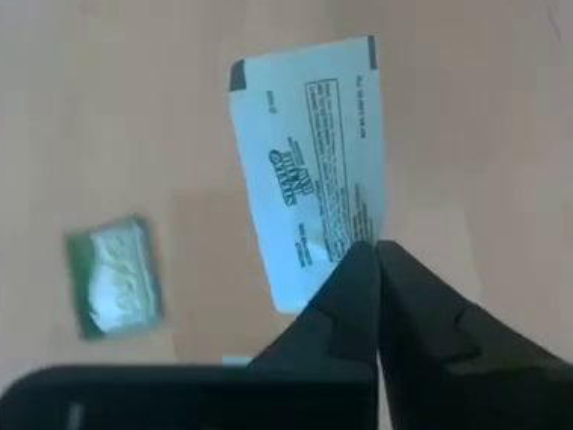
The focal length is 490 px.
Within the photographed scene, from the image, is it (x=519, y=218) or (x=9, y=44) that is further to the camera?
(x=9, y=44)

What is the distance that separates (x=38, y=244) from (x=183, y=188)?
0.075 metres

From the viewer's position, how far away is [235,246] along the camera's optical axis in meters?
0.237

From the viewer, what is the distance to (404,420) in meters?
0.077

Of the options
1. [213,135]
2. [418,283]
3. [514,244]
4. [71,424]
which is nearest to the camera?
[71,424]

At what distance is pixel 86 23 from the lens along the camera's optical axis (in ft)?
0.905

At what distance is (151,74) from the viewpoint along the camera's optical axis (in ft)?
0.869

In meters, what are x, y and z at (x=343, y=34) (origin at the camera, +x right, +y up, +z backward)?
(0.031, 0.098, -0.258)

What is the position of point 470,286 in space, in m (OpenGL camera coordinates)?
(0.084, -0.033, -0.219)

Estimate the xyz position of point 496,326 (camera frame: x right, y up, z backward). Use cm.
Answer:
(3.0, -1.6, -6.7)

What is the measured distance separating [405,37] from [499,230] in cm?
11.3

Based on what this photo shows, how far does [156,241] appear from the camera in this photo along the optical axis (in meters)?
0.242

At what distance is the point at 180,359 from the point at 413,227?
12.2cm

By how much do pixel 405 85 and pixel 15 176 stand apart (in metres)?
0.206

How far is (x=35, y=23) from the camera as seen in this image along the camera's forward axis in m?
0.279

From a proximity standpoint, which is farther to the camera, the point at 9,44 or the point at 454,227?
the point at 9,44

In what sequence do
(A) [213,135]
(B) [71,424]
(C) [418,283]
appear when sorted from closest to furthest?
(B) [71,424] → (C) [418,283] → (A) [213,135]

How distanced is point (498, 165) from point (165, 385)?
0.755 ft

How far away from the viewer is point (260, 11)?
26.7cm

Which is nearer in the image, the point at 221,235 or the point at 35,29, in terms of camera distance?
the point at 221,235

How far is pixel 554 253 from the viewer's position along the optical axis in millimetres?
219

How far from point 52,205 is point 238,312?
4.33 inches

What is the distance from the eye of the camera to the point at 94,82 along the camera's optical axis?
0.267 m
